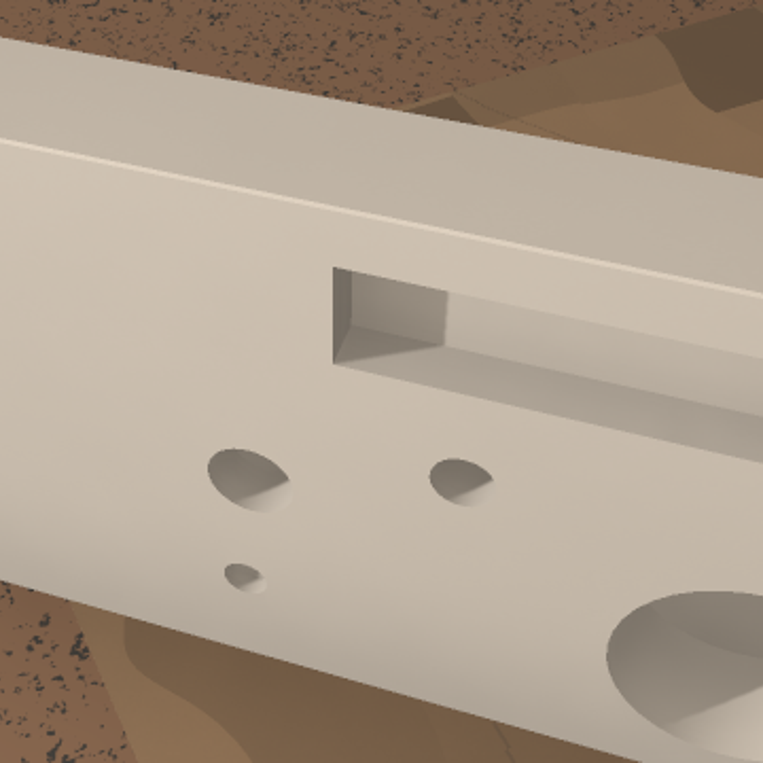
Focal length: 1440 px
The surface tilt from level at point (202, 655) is 0°.
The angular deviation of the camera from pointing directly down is 45°.
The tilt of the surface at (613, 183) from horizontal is 0°.
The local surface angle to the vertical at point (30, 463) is 0°.
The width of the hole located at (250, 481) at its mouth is 1.6 centimetres.
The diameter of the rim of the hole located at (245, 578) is 0.9 centimetres.
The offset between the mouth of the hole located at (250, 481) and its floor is 1.0 centimetres.
